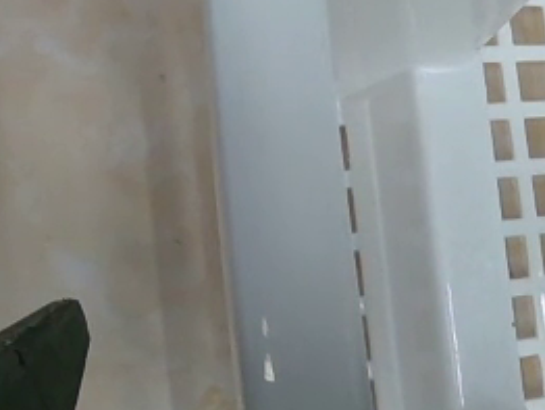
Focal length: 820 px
Based on this photo, what's the distance between the spot at (531, 294) and the spot at (452, 263) in metres? Roughly is fine.
0.05
Say the depth of the spot at (9, 9). In metres, please. Roughly is fine.
0.24
Check whether the distance from the camera to the spot at (98, 334) is below 0.1 m.
No
The spot at (543, 115) closer than 0.15 m to the lens?
No
Work out how much farther the spot at (531, 282) lies from the camera than the spot at (452, 263) does. In metres, please. Roughly is fine.
0.04
Find the distance between the spot at (531, 294) and the camera. In metres, please. Roughly is fine.
0.27
0.31 m — is the spot at (358, 15) closer than that to the camera?
Yes
How far are the spot at (358, 15) and the spot at (543, 115) from each other in metres? Roughly is fine.
0.11
